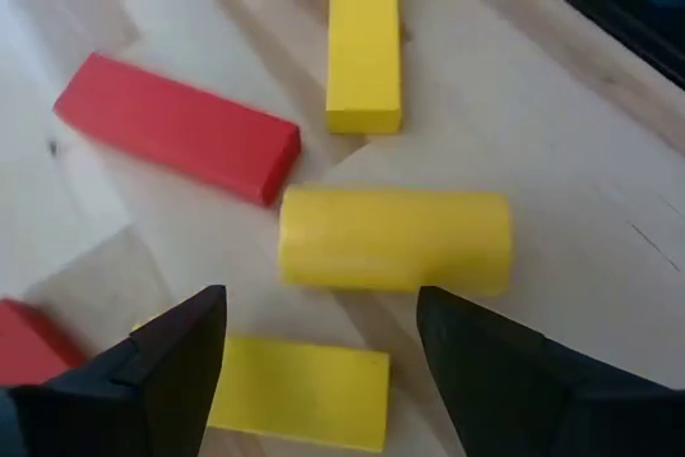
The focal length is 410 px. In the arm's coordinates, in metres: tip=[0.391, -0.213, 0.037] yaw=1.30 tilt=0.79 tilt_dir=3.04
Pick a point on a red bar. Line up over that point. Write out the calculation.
Red bar: at (177, 124)
Spot straight below the gripper: (331, 324)
Gap right in the picture ≈ -0.049 m
Gap up in the picture ≈ 0.066 m
Picture right, in the arm's axes = (cos(yaw), sin(yaw)) = (cos(1.30), sin(1.30)) = (0.267, 0.964)
Picture up, in the arm's axes = (-sin(yaw), cos(yaw)) = (-0.964, 0.267)
Move = gap right * picture right + gap up * picture up = -0.049 * (0.267, 0.964) + 0.066 * (-0.964, 0.267) = (-0.077, -0.030) m
New position = tip + move = (0.391, -0.213) + (-0.077, -0.030) = (0.314, -0.243) m
Distance to move = sqrt((-0.077)^2 + (-0.030)^2) = 0.083 m
Lined up to begin with (within 0.02 m)? 0.083 >= 0.02, so no
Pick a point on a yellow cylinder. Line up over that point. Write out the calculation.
Yellow cylinder: at (397, 239)
Spot straight below the gripper: (331, 324)
Gap right in the picture ≈ 0.020 m
Gap up in the picture ≈ 0.016 m
Picture right, in the arm's axes = (cos(yaw), sin(yaw)) = (cos(1.30), sin(1.30)) = (0.267, 0.964)
Picture up, in the arm's axes = (-sin(yaw), cos(yaw)) = (-0.964, 0.267)
Move = gap right * picture right + gap up * picture up = 0.020 * (0.267, 0.964) + 0.016 * (-0.964, 0.267) = (-0.010, 0.024) m
New position = tip + move = (0.391, -0.213) + (-0.010, 0.024) = (0.381, -0.189) m
Distance to move = sqrt((-0.010)^2 + 0.024^2) = 0.026 m
Lined up to begin with (within 0.02 m)? 0.026 >= 0.02, so no
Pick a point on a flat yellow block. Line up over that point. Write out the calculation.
Flat yellow block: at (299, 386)
Spot straight below the gripper: (331, 324)
Gap right in the picture ≈ -0.008 m
Gap up in the picture ≈ -0.019 m
Picture right, in the arm's axes = (cos(yaw), sin(yaw)) = (cos(1.30), sin(1.30)) = (0.267, 0.964)
Picture up, in the arm's axes = (-sin(yaw), cos(yaw)) = (-0.964, 0.267)
Move = gap right * picture right + gap up * picture up = -0.008 * (0.267, 0.964) + (-0.019) * (-0.964, 0.267) = (0.016, -0.013) m
New position = tip + move = (0.391, -0.213) + (0.016, -0.013) = (0.407, -0.226) m
Distance to move = sqrt(0.016^2 + (-0.013)^2) = 0.021 m
Lined up to begin with (within 0.02 m)? 0.021 >= 0.02, so no
